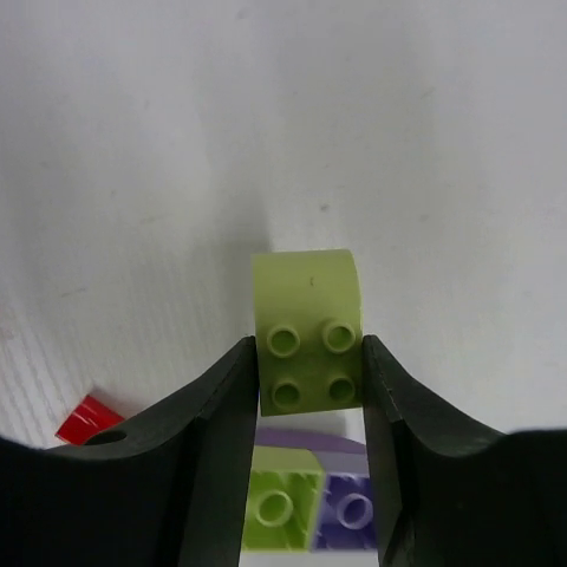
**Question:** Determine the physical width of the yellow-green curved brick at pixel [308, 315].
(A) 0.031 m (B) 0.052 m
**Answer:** (A)

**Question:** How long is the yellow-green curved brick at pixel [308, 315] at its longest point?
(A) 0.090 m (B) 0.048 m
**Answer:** (B)

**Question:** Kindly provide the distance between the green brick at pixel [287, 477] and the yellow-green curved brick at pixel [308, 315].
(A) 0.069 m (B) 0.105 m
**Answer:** (A)

